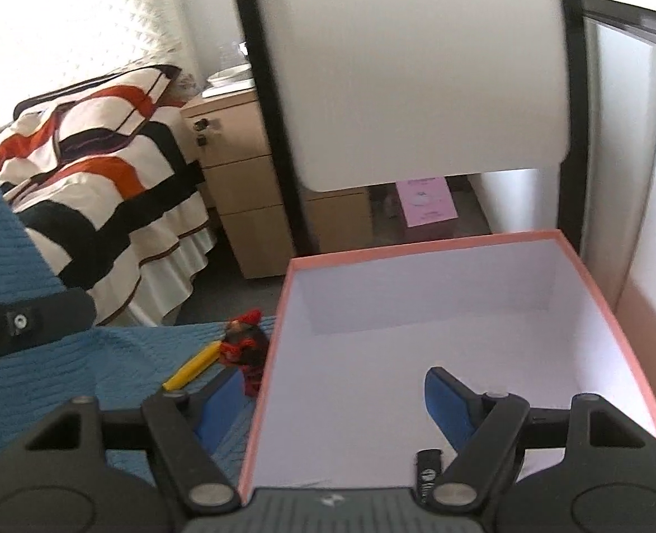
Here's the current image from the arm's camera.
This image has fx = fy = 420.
1. At which pixel can you see a small figurine, and how far away, in centimetres?
(246, 347), 41.3 cm
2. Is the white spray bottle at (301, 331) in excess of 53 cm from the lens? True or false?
I can't answer that: there isn't a white spray bottle in the photo.
3. What's the range from the camera to point (373, 375) in centimetres?
44.9 cm
4. Give a pixel on the salmon-rimmed box, and its distance along the optical axis in centimetres.
(607, 311), 30.5 cm
